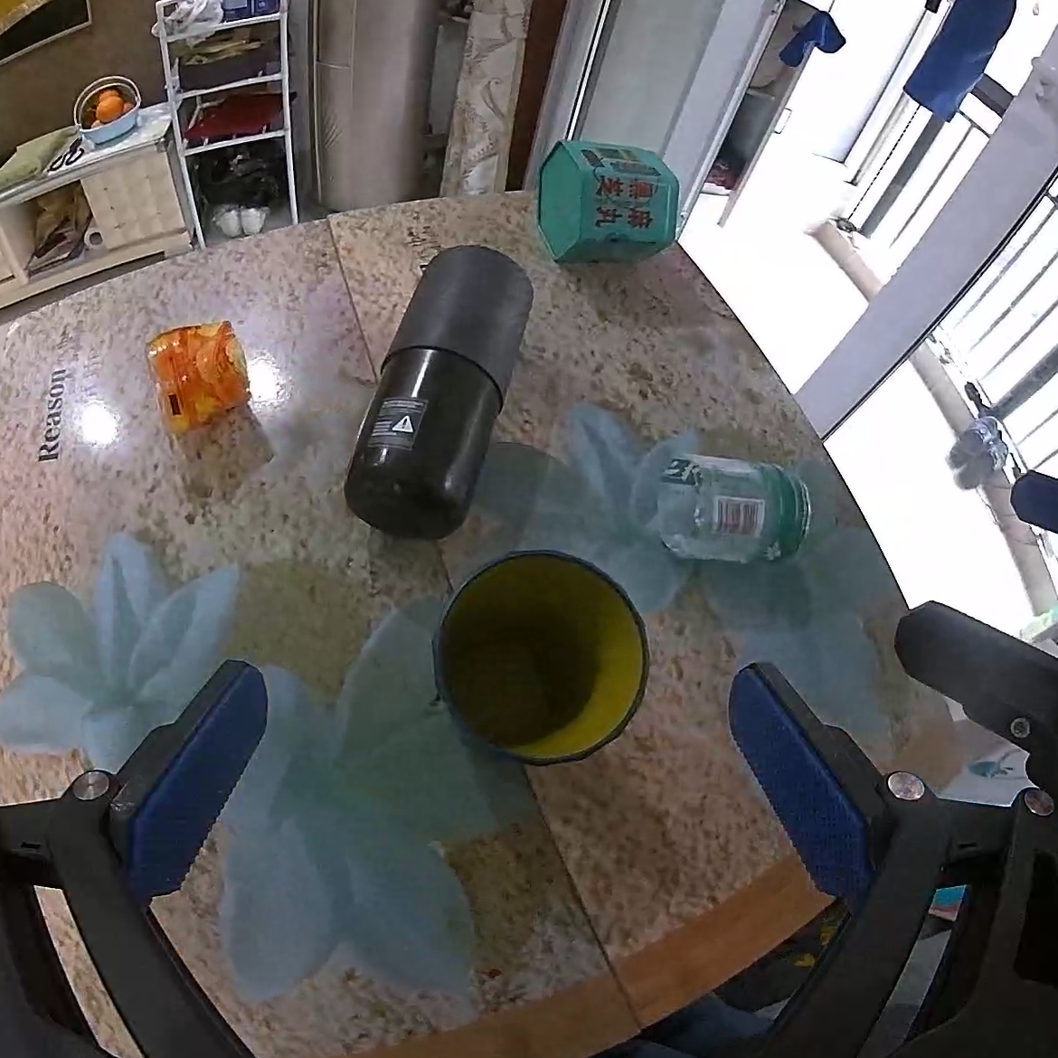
- Point to the stone table.
- x=302, y=297
- Find an orange packet. Give the pixel, then the depth in cm.
- x=198, y=375, 28.1 cm
- Locate a black flask with one point.
- x=439, y=407
- Where in the image do you see a green box, and how far from the camera (in cm)?
- x=607, y=202, 37.8 cm
